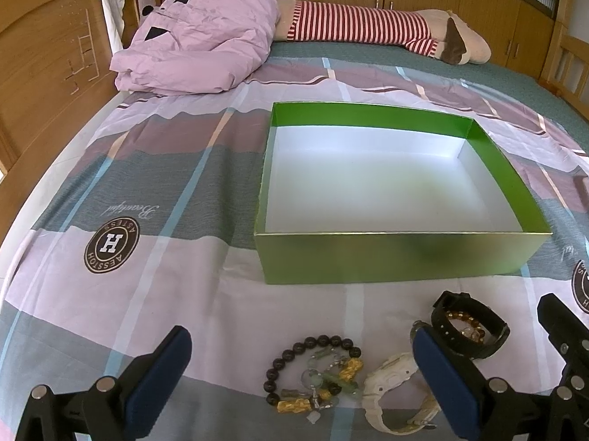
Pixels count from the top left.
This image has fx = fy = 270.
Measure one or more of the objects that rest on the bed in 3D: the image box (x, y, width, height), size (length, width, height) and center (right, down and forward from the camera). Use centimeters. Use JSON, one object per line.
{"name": "green open box", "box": [254, 102, 297, 182], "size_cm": [28.9, 21.4, 7.1], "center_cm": [11.3, -4.7, 26.7]}

